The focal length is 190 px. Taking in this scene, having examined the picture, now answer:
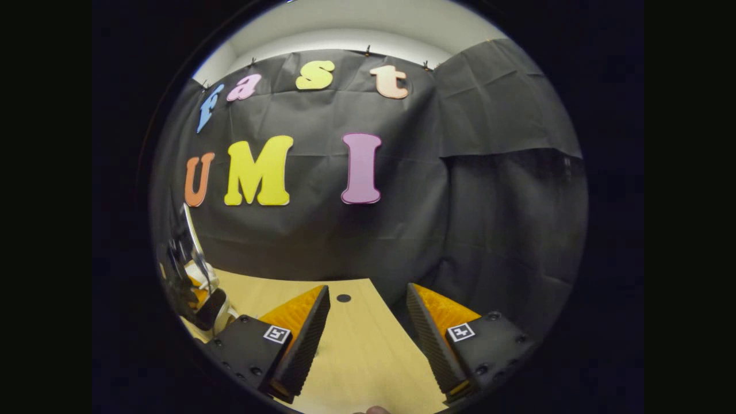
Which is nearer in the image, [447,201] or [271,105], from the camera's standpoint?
[271,105]

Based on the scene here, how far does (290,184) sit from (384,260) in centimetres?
54.7

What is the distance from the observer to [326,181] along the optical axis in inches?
28.13

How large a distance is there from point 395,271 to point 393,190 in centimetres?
42.4

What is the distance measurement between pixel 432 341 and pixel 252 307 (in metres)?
0.67

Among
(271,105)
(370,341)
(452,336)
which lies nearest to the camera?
(452,336)

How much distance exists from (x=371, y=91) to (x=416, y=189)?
1.928 feet

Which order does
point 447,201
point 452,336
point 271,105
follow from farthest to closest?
point 447,201
point 271,105
point 452,336

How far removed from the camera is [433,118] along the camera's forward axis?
0.79 m

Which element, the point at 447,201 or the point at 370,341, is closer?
the point at 370,341

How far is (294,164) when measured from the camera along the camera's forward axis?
26.84 inches

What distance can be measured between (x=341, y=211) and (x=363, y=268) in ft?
0.98

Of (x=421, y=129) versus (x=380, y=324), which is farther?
(x=421, y=129)

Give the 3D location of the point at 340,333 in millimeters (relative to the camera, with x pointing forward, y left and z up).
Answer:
(463, 72, -362)

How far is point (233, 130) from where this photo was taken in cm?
60.3

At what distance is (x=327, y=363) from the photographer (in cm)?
33.3

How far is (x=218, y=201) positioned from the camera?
2.123 ft

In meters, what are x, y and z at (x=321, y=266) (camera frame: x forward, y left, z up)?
(0.771, 0.187, -0.201)

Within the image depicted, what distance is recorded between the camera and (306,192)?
70.9 centimetres

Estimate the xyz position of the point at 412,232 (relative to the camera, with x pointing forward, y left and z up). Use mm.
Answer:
(848, -217, -38)

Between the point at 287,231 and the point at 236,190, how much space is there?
0.31 metres

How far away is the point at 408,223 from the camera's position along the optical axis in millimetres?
842

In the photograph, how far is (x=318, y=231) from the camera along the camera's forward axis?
0.74 metres
